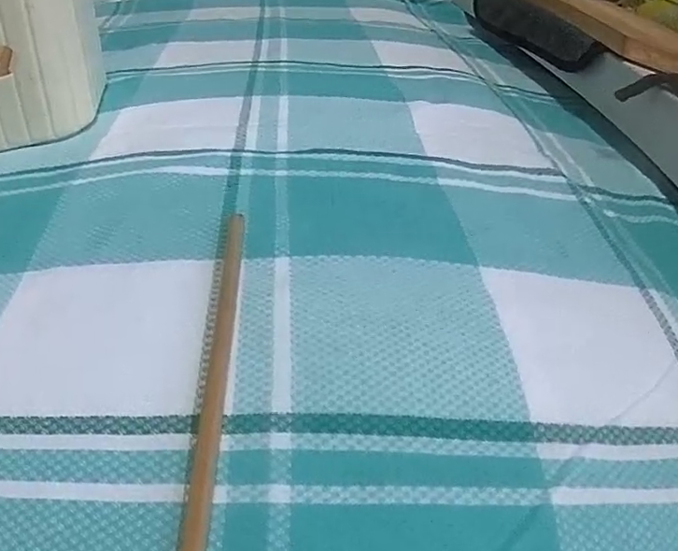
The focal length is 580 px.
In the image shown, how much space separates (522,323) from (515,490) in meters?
0.071

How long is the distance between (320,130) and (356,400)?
19.3 cm

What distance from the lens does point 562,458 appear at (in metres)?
0.153

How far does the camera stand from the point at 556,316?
205 millimetres

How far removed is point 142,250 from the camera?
21.5 centimetres

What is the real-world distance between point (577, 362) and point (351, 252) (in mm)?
92

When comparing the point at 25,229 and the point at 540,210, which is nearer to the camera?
the point at 25,229

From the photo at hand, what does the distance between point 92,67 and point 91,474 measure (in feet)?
0.934

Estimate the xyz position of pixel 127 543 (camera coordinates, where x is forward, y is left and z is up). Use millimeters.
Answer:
(119, 50, -63)

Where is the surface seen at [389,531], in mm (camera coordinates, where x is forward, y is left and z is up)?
(130, -14, -61)

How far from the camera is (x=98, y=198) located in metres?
0.247

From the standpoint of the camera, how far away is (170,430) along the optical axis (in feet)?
0.485

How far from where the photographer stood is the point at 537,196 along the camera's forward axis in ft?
0.921

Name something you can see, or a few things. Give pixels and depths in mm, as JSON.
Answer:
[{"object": "plaid cloth", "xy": [414, 360], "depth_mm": 177}, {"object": "dark roll", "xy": [535, 29], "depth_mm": 466}]

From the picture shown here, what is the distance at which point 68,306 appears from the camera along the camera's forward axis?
186mm

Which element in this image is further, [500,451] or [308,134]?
[308,134]

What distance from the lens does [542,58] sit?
0.462 m

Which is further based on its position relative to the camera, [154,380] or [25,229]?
[25,229]
